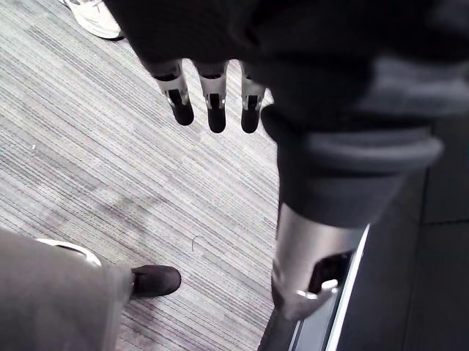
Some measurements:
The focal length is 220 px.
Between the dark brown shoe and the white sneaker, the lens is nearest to the dark brown shoe.
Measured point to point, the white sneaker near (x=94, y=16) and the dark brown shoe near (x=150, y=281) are 71.4 centimeters apart.
